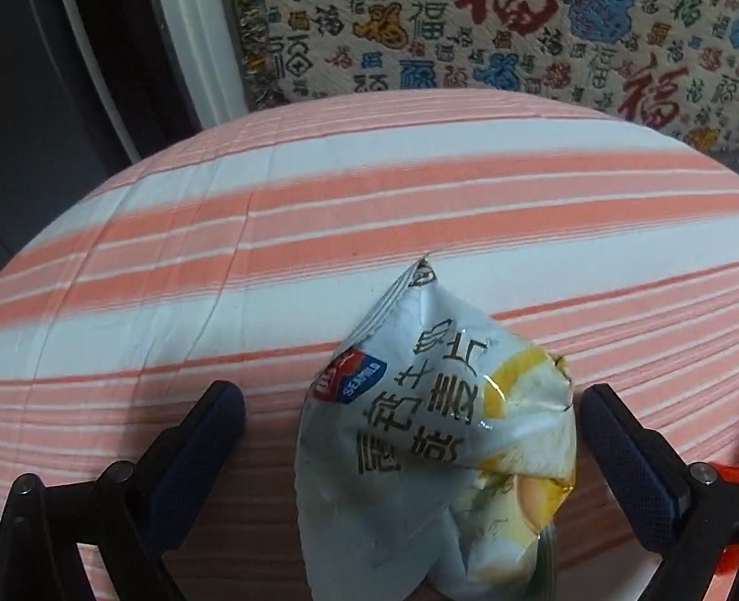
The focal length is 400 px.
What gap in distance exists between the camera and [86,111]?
0.373 metres

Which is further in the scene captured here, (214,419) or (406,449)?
(214,419)

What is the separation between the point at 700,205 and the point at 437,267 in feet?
0.487

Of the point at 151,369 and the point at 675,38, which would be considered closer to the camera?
the point at 151,369

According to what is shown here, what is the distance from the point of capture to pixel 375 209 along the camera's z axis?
0.505 ft

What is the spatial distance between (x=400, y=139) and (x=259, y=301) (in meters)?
0.102

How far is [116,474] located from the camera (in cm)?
7.1

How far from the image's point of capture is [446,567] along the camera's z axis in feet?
0.218

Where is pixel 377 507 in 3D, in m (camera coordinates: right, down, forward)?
(0.001, 0.041, 0.071)

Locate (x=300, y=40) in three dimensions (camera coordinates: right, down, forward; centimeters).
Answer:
(-8.8, -29.7, 38.9)

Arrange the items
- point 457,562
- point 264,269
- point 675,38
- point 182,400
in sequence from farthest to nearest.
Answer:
point 675,38 → point 264,269 → point 182,400 → point 457,562

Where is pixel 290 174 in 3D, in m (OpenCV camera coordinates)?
(-0.036, -0.056, 0.170)

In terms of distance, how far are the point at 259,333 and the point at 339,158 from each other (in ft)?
0.296

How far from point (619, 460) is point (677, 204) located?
0.141 meters

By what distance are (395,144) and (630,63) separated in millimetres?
442

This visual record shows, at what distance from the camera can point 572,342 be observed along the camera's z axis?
117 millimetres

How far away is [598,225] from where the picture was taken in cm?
14.3

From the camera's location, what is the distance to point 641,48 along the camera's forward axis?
346mm

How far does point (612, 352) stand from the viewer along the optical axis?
0.114m

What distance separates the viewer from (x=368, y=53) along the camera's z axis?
1.326 ft

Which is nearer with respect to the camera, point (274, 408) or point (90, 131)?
point (274, 408)

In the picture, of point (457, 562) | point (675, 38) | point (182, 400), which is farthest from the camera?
point (675, 38)
